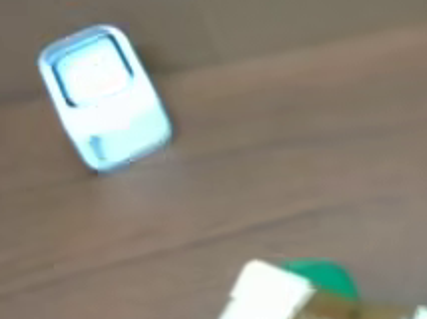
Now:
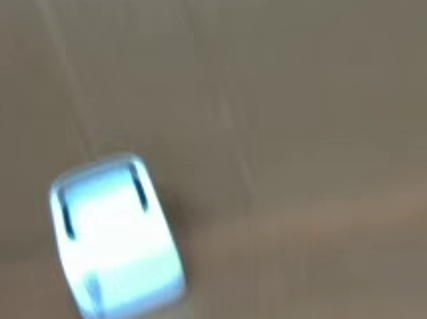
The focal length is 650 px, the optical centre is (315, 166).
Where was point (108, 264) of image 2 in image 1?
[109, 129]
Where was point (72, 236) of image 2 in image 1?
[71, 104]
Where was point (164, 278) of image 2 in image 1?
[155, 132]
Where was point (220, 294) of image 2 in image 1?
[204, 145]
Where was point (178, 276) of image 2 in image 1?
[166, 128]
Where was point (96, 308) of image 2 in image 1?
[97, 155]
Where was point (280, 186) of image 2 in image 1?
[244, 41]
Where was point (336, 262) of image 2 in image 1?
[300, 117]
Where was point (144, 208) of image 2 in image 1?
[130, 75]
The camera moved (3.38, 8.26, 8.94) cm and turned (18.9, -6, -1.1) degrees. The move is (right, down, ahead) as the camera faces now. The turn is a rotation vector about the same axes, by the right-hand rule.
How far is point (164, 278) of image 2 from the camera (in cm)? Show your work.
Match in image 1: (155, 132)
Lens distortion: small
Corrected for the turn = (155, 132) rotated by (-18.9, 6, 1.1) degrees = (220, 347)
Parallax in y = 347 - 278 = 69 px
Pixels from centre = 347 - 166 = 181 px
Depth = (focal length * move down - pixels from centre * move ahead) / parallax = (650 * 8.26 - 181 * 8.94) / 69 = (5369 - 1618.14) / 69 = 3750.86 / 69 = 54.4 cm
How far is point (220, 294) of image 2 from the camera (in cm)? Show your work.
Match in image 1: (204, 145)
Lens distortion: small
Corrected for the turn = (204, 145) rotated by (-18.9, 6, 1.1) degrees = (269, 363)
Parallax in y = 363 - 294 = 69 px
Pixels from centre = 363 - 166 = 197 px
Depth = (focal length * move down - pixels from centre * move ahead) / parallax = (650 * 8.26 - 197 * 8.94) / 69 = (5369 - 1761.18) / 69 = 3607.82 / 69 = 52.3 cm
